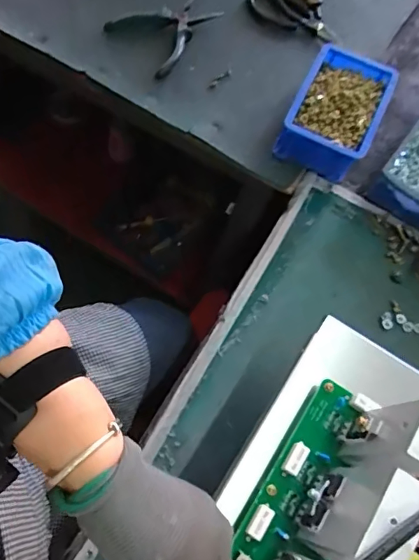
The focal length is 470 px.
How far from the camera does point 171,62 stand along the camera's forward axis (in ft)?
2.115

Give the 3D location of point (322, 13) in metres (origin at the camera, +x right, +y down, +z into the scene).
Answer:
(0.152, -0.374, 0.739)

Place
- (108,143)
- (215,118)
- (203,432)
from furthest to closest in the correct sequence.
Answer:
(108,143), (215,118), (203,432)

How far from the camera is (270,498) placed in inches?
13.37

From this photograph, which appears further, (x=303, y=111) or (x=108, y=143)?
(x=108, y=143)

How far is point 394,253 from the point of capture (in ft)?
1.951

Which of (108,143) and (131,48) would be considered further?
(108,143)

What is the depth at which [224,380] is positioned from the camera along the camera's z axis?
0.499m

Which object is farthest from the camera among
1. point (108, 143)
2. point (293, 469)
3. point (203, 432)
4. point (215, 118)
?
point (108, 143)

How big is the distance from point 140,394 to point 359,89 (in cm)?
45.3

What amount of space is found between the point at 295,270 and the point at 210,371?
0.517 feet

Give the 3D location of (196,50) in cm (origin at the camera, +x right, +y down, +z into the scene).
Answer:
(-2.4, -30.6, 66.9)

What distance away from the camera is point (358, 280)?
22.78 inches

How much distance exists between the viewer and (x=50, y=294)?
27.1 cm

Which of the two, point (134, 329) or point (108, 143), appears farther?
point (108, 143)

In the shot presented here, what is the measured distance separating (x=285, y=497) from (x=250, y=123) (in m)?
0.465

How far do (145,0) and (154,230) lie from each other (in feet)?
1.571

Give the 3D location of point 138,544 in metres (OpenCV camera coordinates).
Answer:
(-0.039, 0.143, 0.244)

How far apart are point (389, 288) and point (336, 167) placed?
0.505 ft

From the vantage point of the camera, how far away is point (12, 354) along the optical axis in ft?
0.824

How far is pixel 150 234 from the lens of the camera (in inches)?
41.96

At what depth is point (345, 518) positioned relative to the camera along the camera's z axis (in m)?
0.311

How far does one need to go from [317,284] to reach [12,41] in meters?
0.511
